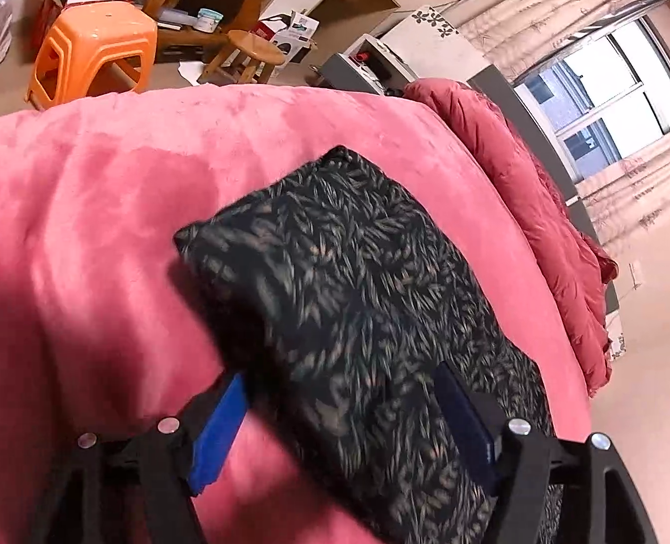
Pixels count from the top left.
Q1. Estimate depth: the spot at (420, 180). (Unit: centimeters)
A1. roughly 33.1 cm

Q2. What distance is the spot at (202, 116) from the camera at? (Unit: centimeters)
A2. roughly 14.6 cm

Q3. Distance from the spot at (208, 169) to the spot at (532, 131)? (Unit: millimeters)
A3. roughly 1867 mm

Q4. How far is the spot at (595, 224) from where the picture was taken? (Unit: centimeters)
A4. roughly 142.2 cm

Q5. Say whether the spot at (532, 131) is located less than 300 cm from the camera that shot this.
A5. yes

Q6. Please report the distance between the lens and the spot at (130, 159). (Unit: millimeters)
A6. roughly 101 mm

